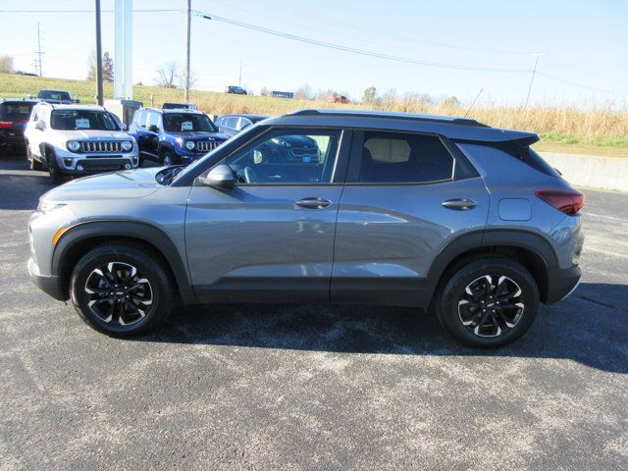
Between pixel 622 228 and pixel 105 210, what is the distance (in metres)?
8.81

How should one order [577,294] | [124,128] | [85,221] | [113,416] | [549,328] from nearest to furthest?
[113,416] < [85,221] < [549,328] < [577,294] < [124,128]

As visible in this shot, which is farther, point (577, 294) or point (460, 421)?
point (577, 294)

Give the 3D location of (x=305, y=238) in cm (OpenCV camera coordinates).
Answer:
(-6, 3, 351)

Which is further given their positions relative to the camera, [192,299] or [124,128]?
[124,128]

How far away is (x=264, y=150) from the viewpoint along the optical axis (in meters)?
3.64

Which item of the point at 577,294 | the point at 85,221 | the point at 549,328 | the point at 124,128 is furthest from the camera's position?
the point at 124,128

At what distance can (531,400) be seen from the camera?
3.15 m

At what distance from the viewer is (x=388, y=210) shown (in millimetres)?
3494

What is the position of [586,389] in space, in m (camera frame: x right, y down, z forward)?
(1.91, 1.08, 3.32)

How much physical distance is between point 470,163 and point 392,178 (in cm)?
61

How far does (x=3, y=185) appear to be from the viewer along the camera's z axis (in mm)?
10211

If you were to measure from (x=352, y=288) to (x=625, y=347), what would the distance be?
2370 mm

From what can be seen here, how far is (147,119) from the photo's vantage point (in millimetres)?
13773

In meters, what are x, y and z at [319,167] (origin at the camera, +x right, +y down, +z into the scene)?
(0.04, -0.52, 3.63)

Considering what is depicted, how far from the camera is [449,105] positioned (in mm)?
23391

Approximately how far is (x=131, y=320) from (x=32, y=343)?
729mm

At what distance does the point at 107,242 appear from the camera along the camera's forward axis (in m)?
3.64

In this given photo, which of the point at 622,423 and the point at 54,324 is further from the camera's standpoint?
the point at 54,324

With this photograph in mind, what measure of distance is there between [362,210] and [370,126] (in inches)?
26.6

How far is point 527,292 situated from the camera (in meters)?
3.66

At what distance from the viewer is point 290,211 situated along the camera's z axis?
346 cm

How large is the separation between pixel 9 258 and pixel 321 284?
4080mm
